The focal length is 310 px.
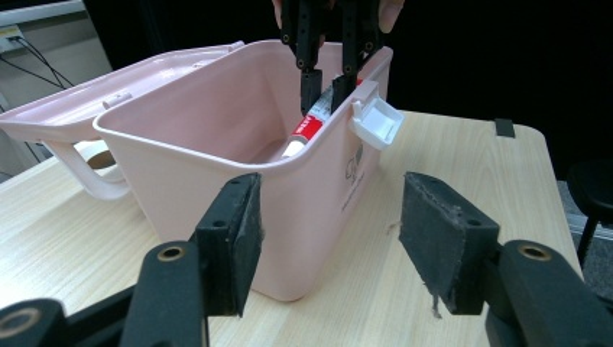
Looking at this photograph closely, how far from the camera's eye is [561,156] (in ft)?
2.788

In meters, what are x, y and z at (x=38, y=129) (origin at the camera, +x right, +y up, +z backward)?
(-0.218, 0.036, -0.253)

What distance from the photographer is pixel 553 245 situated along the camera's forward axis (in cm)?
25.8

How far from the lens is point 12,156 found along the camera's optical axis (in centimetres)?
138.1

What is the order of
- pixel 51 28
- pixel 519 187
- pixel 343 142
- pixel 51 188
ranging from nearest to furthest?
pixel 343 142 < pixel 519 187 < pixel 51 188 < pixel 51 28

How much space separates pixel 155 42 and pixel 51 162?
105.3 cm

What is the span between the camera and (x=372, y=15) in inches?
8.28

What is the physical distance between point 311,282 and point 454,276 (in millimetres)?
176

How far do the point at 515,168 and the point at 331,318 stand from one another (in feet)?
0.870

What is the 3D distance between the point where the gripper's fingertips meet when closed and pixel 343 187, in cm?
13.2

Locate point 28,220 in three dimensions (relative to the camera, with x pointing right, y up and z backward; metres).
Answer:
(-0.290, -0.049, -0.324)

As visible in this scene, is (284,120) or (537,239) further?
(284,120)

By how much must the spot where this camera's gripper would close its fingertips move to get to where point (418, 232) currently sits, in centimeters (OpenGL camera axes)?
(2.2, -0.9, 2.6)

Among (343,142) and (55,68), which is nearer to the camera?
(343,142)

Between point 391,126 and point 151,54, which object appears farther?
point 151,54

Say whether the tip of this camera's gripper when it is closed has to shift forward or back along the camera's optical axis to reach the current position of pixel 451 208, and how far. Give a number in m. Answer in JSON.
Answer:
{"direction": "back", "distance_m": 0.039}

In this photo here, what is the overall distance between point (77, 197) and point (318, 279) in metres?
0.292

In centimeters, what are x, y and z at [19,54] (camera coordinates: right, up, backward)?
(-112.0, 46.6, -121.9)

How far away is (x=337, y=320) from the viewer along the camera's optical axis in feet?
0.718

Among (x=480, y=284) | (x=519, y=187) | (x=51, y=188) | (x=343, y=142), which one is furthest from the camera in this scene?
(x=51, y=188)

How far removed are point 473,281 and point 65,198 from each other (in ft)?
1.359

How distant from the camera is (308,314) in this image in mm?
223

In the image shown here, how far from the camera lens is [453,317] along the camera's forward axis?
0.215 m

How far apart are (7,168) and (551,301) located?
6.741 ft

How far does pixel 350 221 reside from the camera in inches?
11.61

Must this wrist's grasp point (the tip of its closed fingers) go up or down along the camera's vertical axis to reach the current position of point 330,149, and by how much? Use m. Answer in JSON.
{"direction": "up", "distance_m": 0.022}

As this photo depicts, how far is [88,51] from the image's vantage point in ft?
4.598
